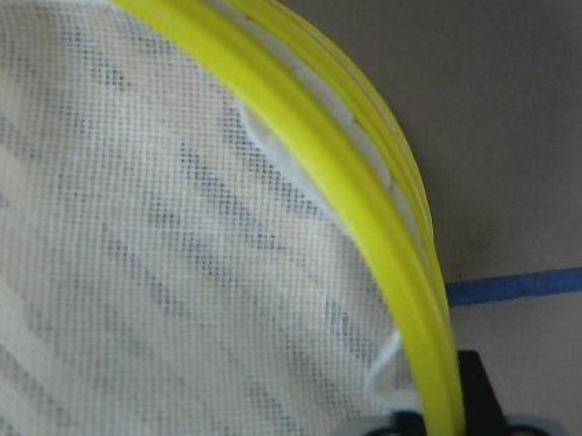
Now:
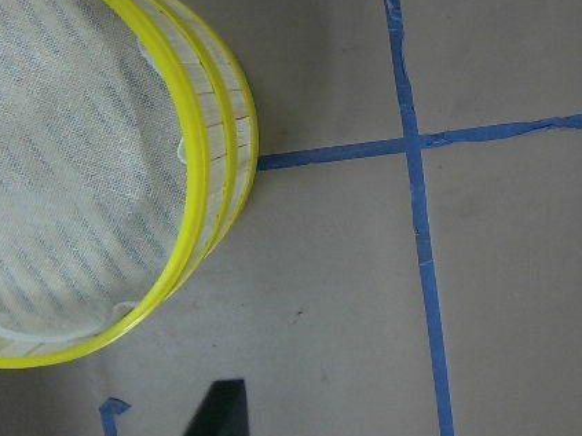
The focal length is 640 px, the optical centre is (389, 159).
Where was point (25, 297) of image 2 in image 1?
out of view
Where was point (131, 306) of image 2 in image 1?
out of view
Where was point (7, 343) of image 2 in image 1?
out of view
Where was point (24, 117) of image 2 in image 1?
[32, 286]
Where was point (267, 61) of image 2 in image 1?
[456, 124]
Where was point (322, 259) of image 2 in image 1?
out of view
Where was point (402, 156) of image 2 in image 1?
out of view
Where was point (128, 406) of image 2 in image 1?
out of view
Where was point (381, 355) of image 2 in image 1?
out of view
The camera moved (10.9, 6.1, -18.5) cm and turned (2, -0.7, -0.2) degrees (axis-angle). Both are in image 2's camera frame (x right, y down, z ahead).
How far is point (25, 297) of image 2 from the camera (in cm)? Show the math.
Match in image 1: out of view, so can't triangulate
Depth ≈ 36.2 cm
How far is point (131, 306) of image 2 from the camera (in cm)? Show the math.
Match in image 1: out of view, so can't triangulate
Depth ≈ 34.0 cm
